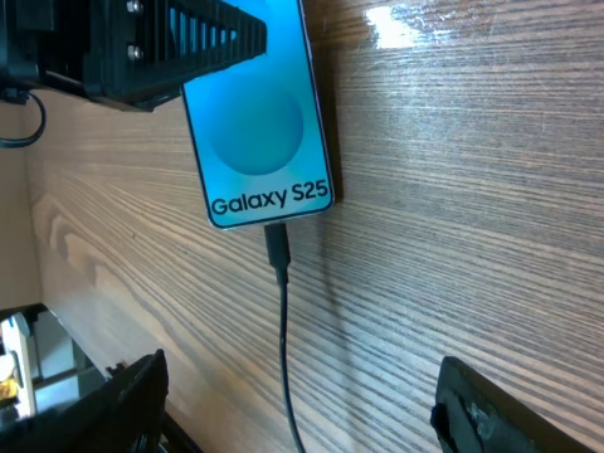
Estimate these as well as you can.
| end effector tip to the phone at [251, 102] distance | 0.155 metres |
